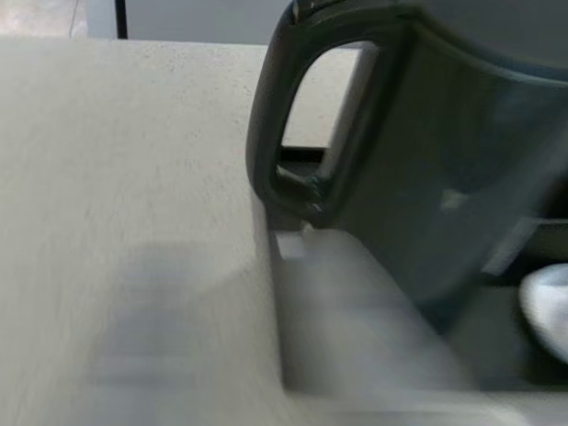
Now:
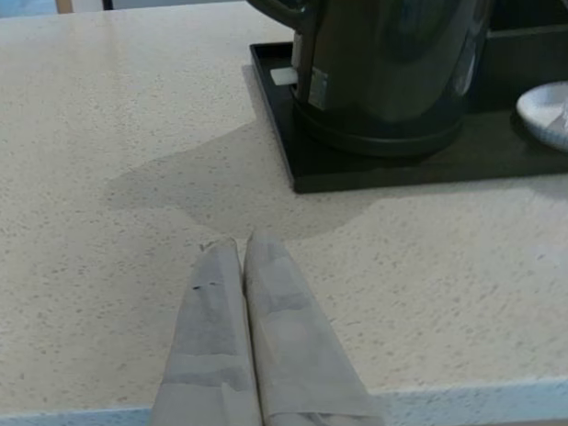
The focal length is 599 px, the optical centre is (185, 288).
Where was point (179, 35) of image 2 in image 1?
[186, 98]
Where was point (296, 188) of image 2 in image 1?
[284, 382]
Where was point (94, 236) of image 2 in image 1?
[70, 424]
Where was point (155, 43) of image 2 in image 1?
[159, 109]
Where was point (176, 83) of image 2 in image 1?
[176, 183]
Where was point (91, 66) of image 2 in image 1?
[85, 139]
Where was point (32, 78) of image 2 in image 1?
[19, 148]
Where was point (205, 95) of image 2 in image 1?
[205, 211]
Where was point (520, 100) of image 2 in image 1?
[531, 286]
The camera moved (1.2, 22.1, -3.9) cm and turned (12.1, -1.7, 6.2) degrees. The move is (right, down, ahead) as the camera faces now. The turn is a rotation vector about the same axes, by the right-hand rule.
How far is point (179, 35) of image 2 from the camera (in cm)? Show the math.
Same point in image 1: (186, 98)
Lens distortion: small
Without the rotation = (186, 98) rotated by (-12.1, 1.7, -6.2) degrees = (190, 230)
Parallax in y = 230 - 35 = 195 px
Pixels from centre = 230 - 288 = -58 px
Depth = (focal length × move down - pixels from centre × move ahead) / parallax = (599 × 22.1 - (-58) × (-3.9)) / 195 = (13237.9 - 226.2) / 195 = 13011.7 / 195 = 66.7 cm
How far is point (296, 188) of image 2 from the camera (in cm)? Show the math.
Same point in image 1: (284, 382)
Lens distortion: small
Without the rotation = (284, 382) rotated by (-12.1, 1.7, -6.2) degrees = (326, 506)
Parallax in y = 506 - 188 = 318 px
Pixels from centre = 506 - 288 = 218 px
Depth = (focal length × move down - pixels from centre × move ahead) / parallax = (599 × 22.1 - 218 × (-3.9)) / 318 = (13237.9 - (-850.2)) / 318 = 14088.1 / 318 = 44.3 cm
